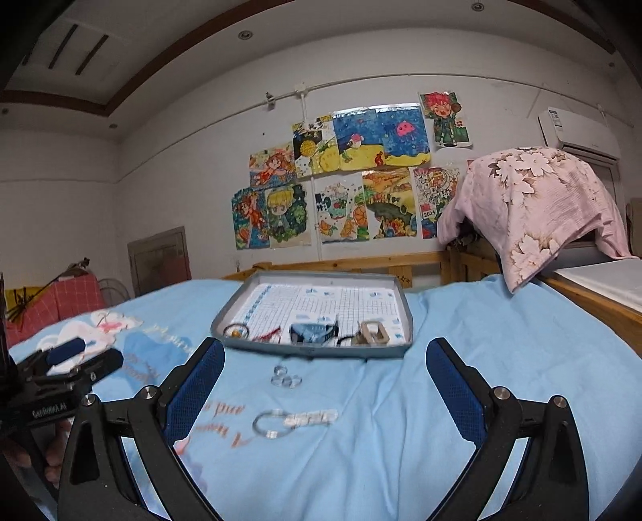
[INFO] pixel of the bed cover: column 462, row 321
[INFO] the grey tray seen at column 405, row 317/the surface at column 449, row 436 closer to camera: surface at column 449, row 436
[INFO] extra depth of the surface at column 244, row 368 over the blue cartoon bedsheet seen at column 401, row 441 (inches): 7
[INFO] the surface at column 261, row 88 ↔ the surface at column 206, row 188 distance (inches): 31
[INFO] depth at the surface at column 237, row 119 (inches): 53
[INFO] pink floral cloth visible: Yes
